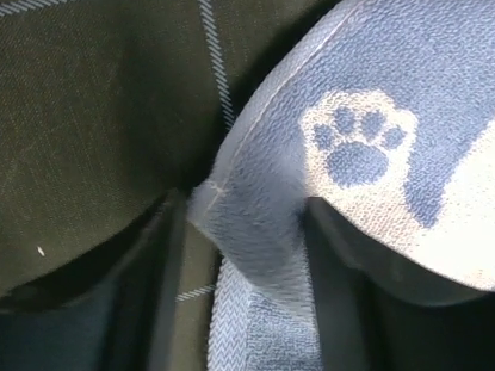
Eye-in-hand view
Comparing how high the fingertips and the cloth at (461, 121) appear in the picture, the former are lower.
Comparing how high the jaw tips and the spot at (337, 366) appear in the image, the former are higher.
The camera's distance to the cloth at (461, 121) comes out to 5.8 inches.
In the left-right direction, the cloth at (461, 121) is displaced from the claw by 2.7 inches right.
